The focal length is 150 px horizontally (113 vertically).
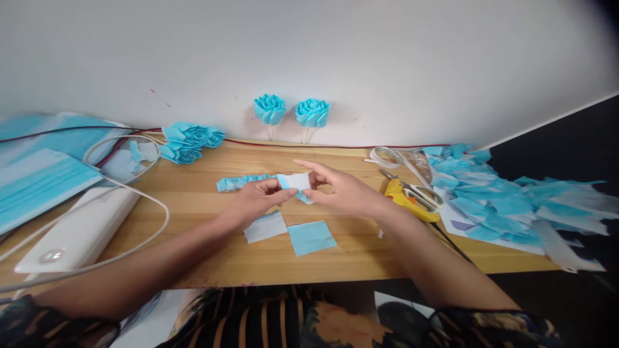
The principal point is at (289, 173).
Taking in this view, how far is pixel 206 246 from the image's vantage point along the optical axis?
19.4 cm

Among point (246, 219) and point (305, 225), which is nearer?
point (246, 219)

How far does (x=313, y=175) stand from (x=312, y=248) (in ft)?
0.55

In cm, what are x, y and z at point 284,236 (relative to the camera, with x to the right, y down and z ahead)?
(-0.8, 14.8, 26.7)

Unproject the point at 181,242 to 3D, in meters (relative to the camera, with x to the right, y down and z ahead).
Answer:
(-0.130, 0.111, 0.183)

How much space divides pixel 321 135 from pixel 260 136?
0.574 ft

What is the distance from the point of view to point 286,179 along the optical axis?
227 millimetres

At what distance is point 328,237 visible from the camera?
10.74 inches

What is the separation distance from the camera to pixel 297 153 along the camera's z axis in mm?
414

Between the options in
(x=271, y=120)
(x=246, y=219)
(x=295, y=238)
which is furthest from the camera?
(x=271, y=120)

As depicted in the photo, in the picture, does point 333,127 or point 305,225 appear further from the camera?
point 333,127

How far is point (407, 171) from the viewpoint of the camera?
0.43m

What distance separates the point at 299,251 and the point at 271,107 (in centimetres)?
34.2

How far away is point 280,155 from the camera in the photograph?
1.323ft

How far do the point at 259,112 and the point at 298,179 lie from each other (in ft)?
0.63

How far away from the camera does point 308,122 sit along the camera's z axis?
11.76 inches

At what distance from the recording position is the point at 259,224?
0.27 meters

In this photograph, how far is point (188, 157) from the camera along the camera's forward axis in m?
0.33

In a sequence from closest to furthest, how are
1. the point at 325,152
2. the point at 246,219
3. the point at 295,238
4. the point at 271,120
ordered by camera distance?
the point at 246,219 → the point at 295,238 → the point at 271,120 → the point at 325,152

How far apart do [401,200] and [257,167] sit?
13.35 inches

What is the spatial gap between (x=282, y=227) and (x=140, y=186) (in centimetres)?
29.7

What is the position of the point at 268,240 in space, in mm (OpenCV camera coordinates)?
(-34, 152, 260)

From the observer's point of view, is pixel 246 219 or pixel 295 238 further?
pixel 295 238
